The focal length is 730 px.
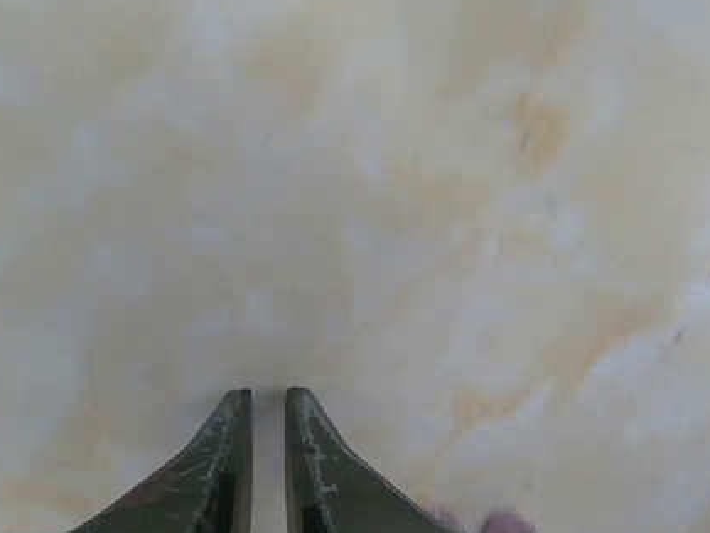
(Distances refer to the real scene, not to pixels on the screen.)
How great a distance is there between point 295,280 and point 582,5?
0.072 metres

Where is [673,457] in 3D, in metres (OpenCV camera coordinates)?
(0.077, 0.047, 0.182)

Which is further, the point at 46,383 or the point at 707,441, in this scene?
the point at 707,441

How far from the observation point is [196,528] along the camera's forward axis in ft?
0.257

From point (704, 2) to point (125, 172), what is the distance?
11.1 cm

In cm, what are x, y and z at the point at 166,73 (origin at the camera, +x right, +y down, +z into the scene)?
(-3.3, -3.3, 12.5)

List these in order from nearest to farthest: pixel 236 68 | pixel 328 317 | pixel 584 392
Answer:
pixel 236 68
pixel 328 317
pixel 584 392

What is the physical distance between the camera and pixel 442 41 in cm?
13.5

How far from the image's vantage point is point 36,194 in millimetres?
126

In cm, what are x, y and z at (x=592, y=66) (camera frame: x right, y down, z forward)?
(4.4, -3.7, 14.3)

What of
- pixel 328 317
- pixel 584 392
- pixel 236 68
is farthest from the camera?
pixel 584 392

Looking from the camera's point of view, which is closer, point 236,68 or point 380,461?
point 236,68

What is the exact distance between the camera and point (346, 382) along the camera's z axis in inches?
6.04

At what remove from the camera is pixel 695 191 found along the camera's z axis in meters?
0.158

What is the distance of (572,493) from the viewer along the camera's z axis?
0.178m

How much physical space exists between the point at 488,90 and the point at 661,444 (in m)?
0.098

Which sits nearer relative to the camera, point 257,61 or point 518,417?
point 257,61

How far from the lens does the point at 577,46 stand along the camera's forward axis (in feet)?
0.462

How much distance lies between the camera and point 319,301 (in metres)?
0.146

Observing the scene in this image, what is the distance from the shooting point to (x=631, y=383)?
0.171 m

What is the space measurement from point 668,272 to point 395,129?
0.070 metres

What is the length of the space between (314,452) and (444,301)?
0.055 metres

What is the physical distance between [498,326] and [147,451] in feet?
0.258
